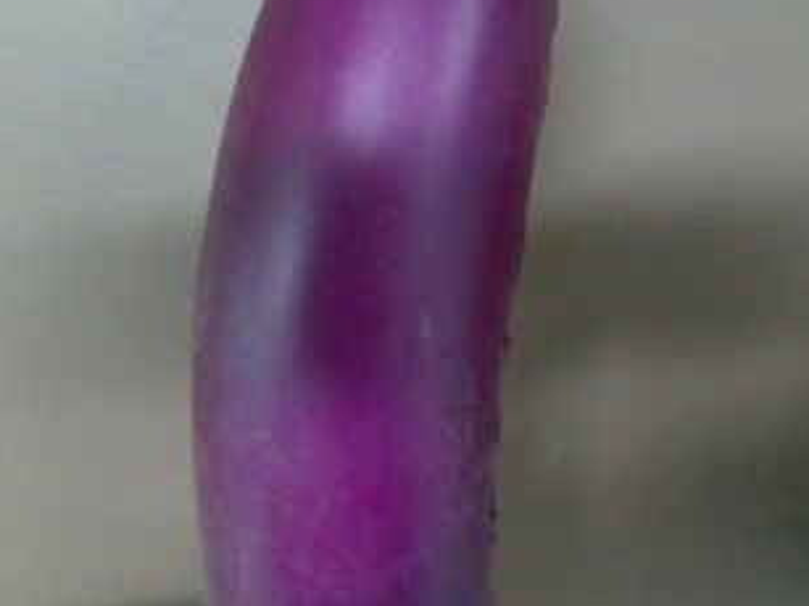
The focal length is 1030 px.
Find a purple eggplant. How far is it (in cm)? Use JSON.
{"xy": [362, 243], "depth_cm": 10.2}
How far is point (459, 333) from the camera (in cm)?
10.8
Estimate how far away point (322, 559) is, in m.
0.11
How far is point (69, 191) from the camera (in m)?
0.17
